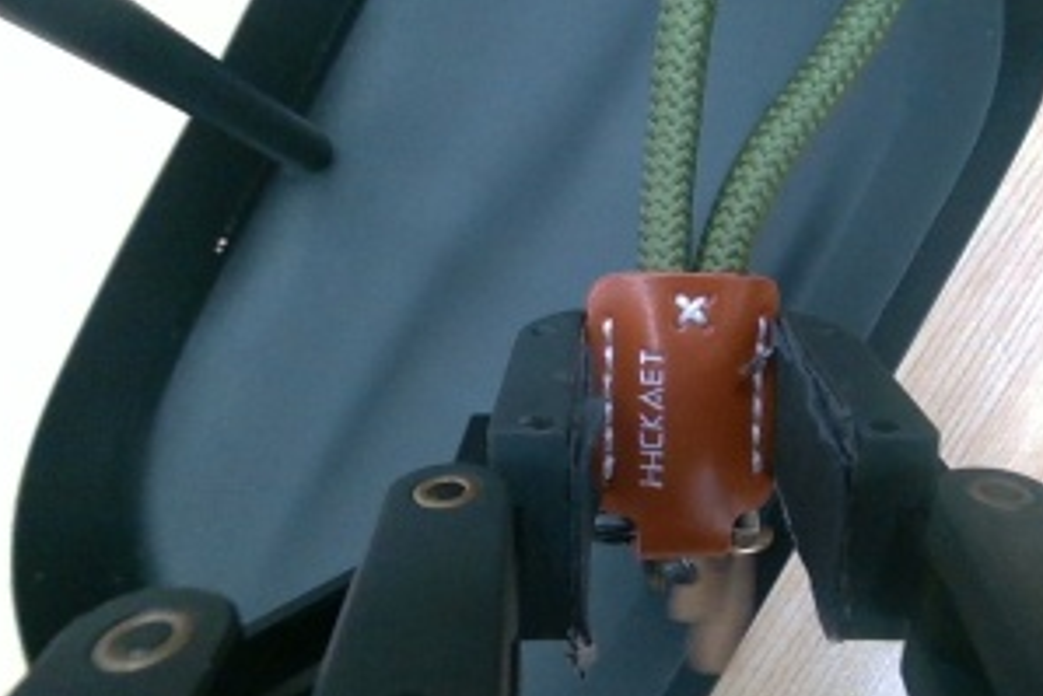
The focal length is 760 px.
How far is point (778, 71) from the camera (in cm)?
18.1
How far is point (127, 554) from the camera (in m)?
0.190
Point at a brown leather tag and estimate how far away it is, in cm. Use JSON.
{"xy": [677, 327], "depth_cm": 9.2}
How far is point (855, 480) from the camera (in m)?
0.075
